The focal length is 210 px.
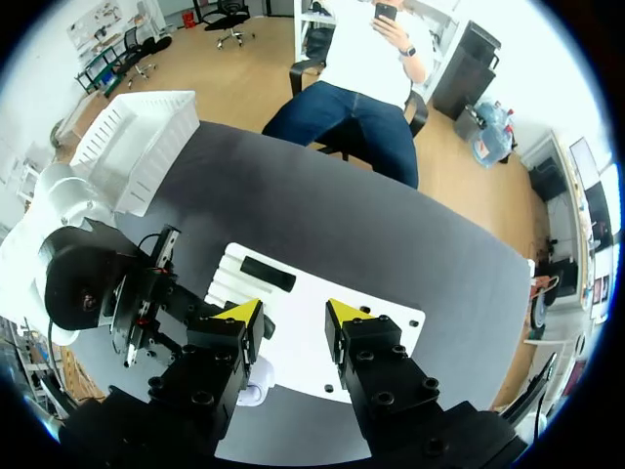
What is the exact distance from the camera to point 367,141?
646 mm

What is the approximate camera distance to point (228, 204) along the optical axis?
29.3cm

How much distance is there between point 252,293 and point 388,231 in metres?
0.208

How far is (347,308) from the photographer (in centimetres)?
10.0

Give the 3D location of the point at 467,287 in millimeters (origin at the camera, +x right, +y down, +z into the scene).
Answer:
(282, 102, 257)

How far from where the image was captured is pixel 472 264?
0.879ft

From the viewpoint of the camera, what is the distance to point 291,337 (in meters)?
0.236

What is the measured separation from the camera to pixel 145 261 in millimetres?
121

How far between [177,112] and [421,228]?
43.9 centimetres

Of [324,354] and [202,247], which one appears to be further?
[202,247]

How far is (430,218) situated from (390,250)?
9.7 cm

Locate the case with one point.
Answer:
(256, 382)

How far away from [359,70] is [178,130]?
0.714 m

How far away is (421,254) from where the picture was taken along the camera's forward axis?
274 mm

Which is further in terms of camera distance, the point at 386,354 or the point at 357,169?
the point at 357,169

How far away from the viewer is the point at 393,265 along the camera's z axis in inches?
10.63

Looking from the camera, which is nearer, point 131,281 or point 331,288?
point 131,281

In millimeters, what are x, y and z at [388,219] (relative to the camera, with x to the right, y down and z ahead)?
(129, -13, 290)
